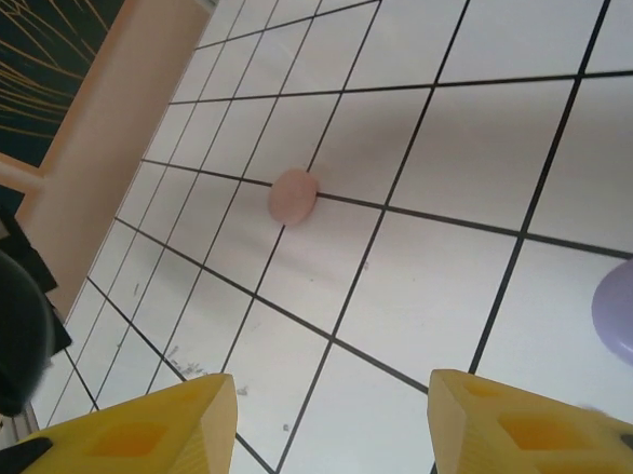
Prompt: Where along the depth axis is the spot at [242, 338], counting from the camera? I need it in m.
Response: 0.363 m

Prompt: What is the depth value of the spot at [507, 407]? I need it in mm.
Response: 71 mm

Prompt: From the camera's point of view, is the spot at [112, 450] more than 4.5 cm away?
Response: yes

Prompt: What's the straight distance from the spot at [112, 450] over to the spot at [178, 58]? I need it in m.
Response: 0.783 m

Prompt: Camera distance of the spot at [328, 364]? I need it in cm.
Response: 29.2 cm

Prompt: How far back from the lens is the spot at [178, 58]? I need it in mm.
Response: 741 mm

